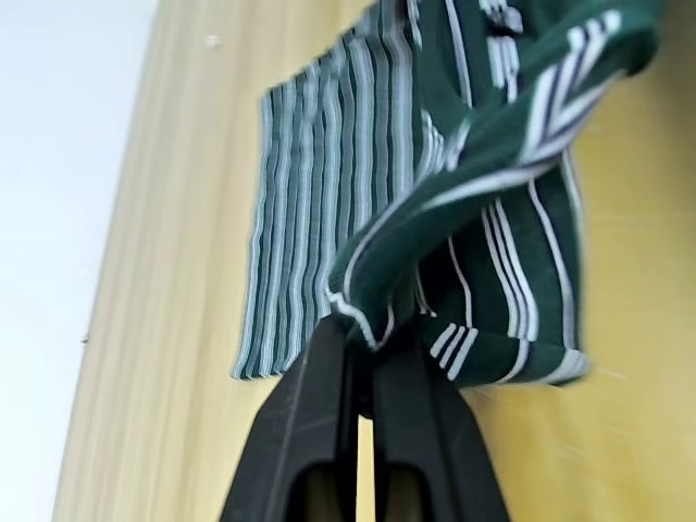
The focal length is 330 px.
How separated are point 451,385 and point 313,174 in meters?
0.257

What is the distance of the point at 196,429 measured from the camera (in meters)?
0.315

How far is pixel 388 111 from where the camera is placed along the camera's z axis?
24.6 centimetres

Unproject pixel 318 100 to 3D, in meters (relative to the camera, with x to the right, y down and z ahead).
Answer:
(-0.033, -0.168, 0.304)

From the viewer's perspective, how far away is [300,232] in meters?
0.281

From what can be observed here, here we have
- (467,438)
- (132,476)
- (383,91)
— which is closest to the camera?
(467,438)

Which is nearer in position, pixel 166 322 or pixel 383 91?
pixel 383 91

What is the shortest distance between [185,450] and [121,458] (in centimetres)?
17.7

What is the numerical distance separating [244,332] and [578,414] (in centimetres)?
25.3

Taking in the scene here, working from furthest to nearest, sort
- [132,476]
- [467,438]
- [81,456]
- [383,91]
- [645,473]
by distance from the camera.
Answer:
[81,456] → [132,476] → [383,91] → [645,473] → [467,438]

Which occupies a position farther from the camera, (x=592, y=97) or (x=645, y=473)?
(x=645, y=473)

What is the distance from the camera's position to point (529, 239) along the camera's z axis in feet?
0.472

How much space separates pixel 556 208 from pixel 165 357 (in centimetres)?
41.6

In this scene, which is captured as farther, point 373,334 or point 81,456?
point 81,456

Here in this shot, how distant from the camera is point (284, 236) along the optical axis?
295 millimetres

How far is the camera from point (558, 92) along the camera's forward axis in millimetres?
69

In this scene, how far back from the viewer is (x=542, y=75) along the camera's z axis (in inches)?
2.77

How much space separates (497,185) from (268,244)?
0.868 ft

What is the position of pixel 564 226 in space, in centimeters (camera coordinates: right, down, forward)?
(9.3, -2.5, 14.5)

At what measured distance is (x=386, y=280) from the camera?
0.070 meters

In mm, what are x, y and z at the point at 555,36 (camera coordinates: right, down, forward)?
(45, -55, 73)

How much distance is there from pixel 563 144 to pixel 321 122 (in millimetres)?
260

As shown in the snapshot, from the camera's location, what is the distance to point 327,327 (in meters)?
0.074
